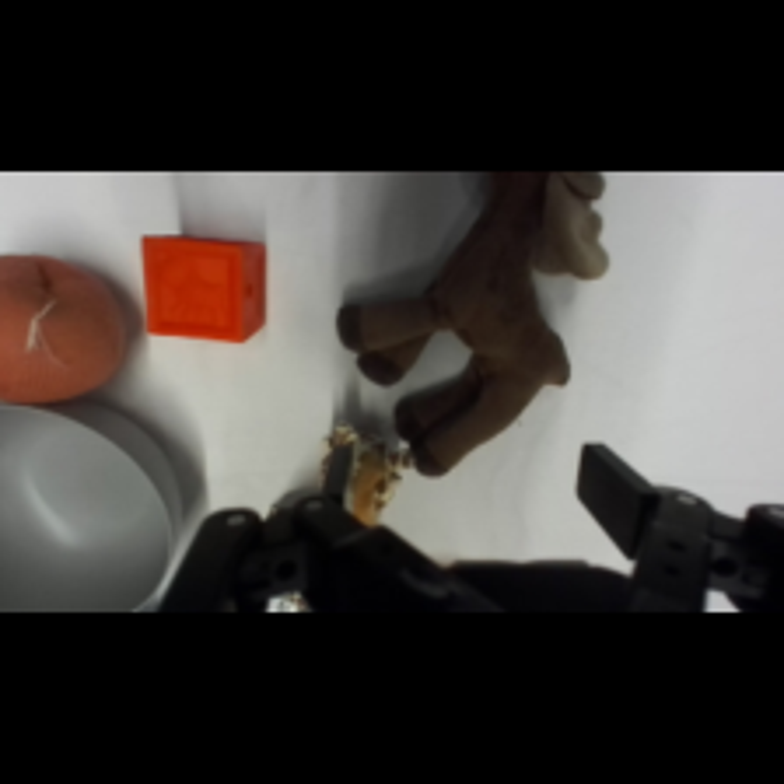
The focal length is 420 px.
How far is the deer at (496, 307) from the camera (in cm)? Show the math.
Actual span: about 10.6 cm
Opposite edges: (452, 257), (563, 383)
Span in the image = sqrt((563 - 452)^2 + (383 - 257)^2) = 168 px
Depth = focal length * actual span / span in the image = 420 * 10.6 / 168 = 26.5 cm
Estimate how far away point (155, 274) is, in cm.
23.7
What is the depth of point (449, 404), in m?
0.292
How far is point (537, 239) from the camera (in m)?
0.245
